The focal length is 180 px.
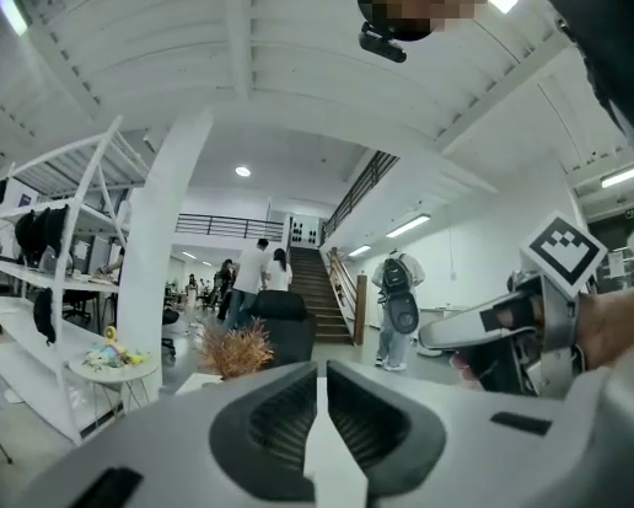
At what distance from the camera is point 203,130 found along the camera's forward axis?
4.344 ft

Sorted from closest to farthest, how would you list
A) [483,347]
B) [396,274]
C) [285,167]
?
[483,347], [396,274], [285,167]

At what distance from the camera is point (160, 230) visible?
3.419 feet

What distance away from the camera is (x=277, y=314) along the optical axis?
3.615 feet

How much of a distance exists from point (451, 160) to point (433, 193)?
1.007 m

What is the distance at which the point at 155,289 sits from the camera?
100.0cm

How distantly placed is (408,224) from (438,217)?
26.12 inches

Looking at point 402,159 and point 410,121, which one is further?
point 402,159

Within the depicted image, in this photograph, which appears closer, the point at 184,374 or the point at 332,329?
the point at 184,374

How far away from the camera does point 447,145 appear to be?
148.0 cm

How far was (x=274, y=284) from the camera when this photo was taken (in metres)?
2.574

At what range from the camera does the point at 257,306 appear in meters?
1.067

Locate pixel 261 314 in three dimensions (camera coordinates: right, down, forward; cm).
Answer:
(-34.5, 36.5, 107.0)

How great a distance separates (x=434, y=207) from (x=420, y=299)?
1746 millimetres

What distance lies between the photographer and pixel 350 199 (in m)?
4.469

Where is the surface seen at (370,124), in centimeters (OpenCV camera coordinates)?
(48.6, -121.9, 153.5)

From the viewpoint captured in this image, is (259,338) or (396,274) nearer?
(259,338)

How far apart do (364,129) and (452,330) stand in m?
1.879

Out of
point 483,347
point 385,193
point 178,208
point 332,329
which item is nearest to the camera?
point 483,347

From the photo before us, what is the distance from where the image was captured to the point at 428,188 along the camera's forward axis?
2476 mm

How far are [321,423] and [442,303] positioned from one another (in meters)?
3.154

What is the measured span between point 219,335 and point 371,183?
3.523 m

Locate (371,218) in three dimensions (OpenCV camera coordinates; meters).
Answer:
(1.087, -0.725, 3.610)
